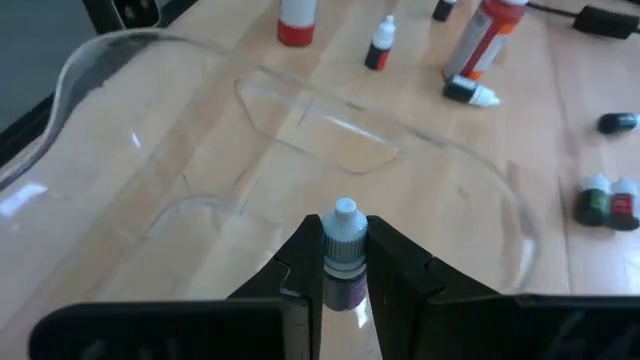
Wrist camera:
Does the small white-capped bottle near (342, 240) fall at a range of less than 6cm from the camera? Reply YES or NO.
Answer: NO
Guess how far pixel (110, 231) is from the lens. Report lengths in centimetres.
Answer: About 18.8cm.
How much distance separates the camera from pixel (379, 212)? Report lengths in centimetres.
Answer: The depth is 22.1cm.
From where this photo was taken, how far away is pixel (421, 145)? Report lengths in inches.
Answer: Estimated at 10.2in.
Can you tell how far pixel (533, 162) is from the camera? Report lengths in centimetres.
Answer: Around 26.8cm.
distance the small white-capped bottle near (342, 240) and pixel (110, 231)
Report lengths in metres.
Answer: Best guess: 0.160m.
